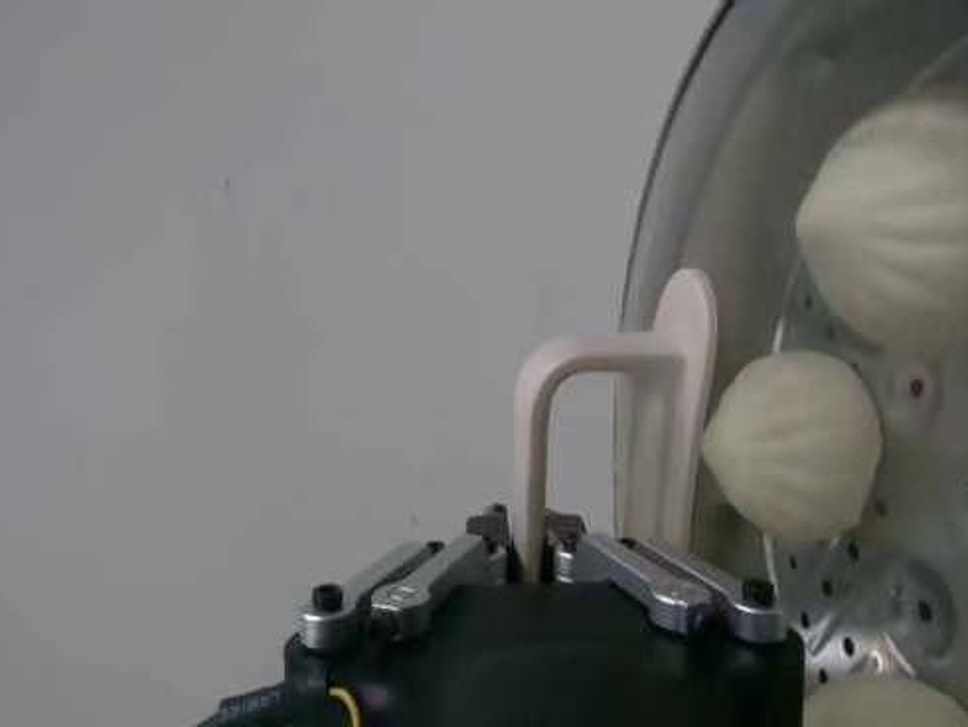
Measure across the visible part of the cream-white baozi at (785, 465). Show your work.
Actual span ≈ 7.6 cm
Endpoints: (762, 529), (825, 357)
Apparent span = √((825 - 762)² + (529 - 357)²) = 183 px
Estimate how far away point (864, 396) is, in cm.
24.0
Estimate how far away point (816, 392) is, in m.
0.240
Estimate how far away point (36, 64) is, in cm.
39.6
